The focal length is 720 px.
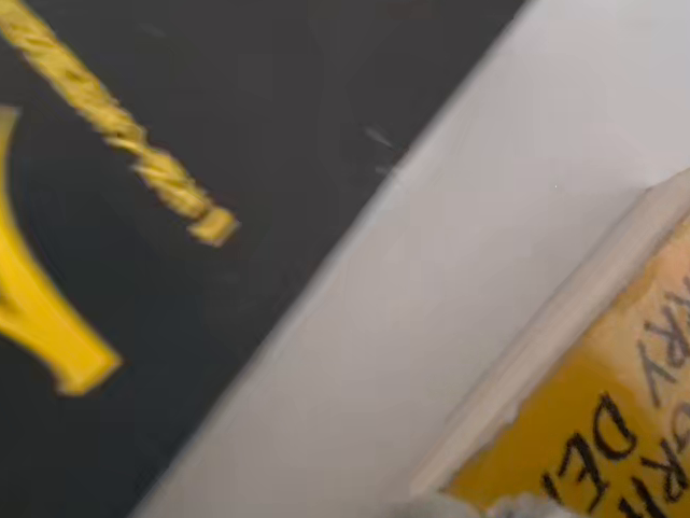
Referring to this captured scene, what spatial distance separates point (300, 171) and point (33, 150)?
0.044 metres

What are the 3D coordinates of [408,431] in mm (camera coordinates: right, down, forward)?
(12, 30, 138)

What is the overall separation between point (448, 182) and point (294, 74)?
1.60 inches

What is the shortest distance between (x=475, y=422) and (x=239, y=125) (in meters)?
0.065

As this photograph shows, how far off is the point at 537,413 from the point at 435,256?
38 mm

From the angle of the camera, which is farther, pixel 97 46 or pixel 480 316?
pixel 480 316

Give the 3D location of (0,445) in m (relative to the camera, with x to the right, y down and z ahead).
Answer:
(-0.048, 0.024, 0.100)

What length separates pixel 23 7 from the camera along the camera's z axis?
109 millimetres

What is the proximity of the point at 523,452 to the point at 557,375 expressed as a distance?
1.4 cm

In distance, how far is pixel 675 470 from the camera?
13.2 cm

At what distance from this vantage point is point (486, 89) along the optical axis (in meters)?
0.161

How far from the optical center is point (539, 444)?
0.392 feet

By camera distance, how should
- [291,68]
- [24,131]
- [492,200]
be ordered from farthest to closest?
1. [492,200]
2. [291,68]
3. [24,131]

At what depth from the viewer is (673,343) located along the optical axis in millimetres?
137

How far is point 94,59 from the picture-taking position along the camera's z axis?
0.114 m

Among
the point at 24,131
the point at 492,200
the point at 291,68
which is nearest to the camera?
the point at 24,131

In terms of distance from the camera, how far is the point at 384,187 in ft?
0.452

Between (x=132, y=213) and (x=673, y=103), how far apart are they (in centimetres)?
14.7

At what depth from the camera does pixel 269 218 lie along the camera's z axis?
125 millimetres

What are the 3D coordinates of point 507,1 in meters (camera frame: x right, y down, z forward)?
(0.037, -0.055, 0.162)

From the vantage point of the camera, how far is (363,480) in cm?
13.2

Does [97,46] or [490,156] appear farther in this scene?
[490,156]
